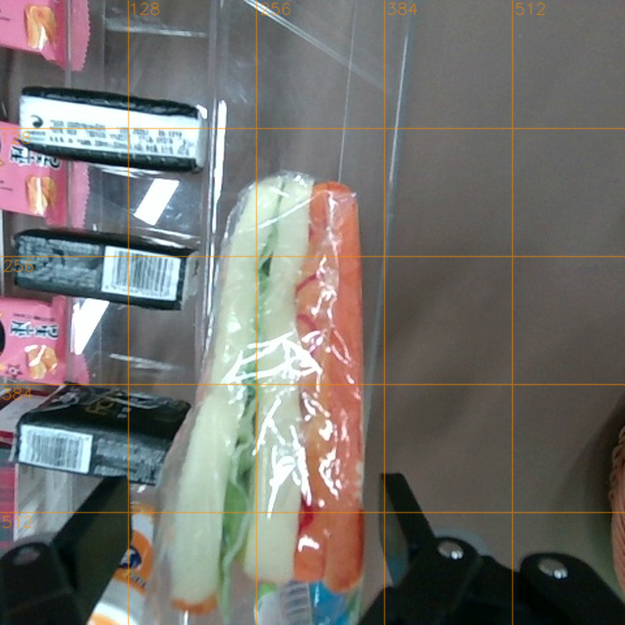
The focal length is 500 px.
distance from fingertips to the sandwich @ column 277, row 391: 34 mm
